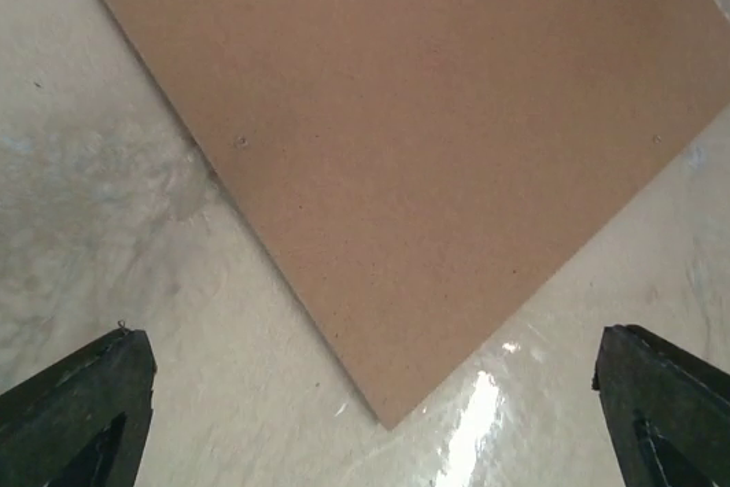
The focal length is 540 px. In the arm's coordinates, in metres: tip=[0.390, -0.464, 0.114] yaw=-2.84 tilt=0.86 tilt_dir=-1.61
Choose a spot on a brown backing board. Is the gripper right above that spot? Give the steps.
Brown backing board: pixel (434, 50)
Where the gripper would land: (275, 361)
Offset right in the image ≈ 0.063 m
Offset up in the image ≈ 0.129 m
Image right, in the arm's axes = (cos(yaw), sin(yaw)) = (cos(-2.84), sin(-2.84)) = (-0.955, -0.297)
Image up, in the arm's axes = (-sin(yaw), cos(yaw)) = (0.297, -0.955)
Move = offset right · image right + offset up · image up = 0.063 · (-0.955, -0.297) + 0.129 · (0.297, -0.955) = (-0.022, -0.142) m
Goal = tip + move = (0.390, -0.464) + (-0.022, -0.142) = (0.368, -0.606) m
Distance to move = √((-0.022)² + (-0.142)²) = 0.144 m
Lined up (within 0.02 m)? 0.144 ≥ 0.02, so no
